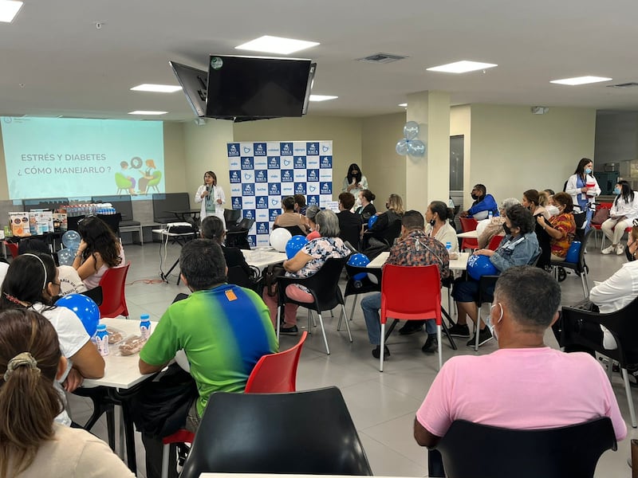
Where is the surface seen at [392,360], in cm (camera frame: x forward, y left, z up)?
(466, -62, -103)

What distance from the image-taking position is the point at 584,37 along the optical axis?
5.44 metres

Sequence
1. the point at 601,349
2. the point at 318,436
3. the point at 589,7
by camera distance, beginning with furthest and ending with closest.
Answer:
the point at 589,7, the point at 601,349, the point at 318,436

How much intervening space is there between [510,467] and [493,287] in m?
3.12

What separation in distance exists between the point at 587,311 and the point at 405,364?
1546 mm

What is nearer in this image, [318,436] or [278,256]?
[318,436]

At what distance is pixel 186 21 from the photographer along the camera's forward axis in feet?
14.7

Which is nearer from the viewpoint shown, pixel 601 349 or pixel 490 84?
pixel 601 349

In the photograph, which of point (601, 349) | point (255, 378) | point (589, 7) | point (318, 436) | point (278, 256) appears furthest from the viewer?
point (278, 256)

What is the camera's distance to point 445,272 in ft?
15.1

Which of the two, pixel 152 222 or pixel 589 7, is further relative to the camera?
pixel 152 222

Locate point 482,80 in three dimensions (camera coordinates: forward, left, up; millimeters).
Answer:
(8188, -2425, 2353)

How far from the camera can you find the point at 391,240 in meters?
7.64

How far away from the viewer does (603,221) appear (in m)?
10.7

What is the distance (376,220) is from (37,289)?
563 centimetres

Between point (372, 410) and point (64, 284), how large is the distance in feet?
7.59

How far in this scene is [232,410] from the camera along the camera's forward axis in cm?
189

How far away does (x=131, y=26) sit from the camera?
4605mm

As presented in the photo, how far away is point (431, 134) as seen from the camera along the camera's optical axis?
9211mm

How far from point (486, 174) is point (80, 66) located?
853 cm

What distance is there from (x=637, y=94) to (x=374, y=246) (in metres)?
6.67

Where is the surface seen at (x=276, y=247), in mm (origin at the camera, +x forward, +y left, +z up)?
(6629, 514, -101)

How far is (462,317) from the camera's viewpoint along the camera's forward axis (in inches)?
204
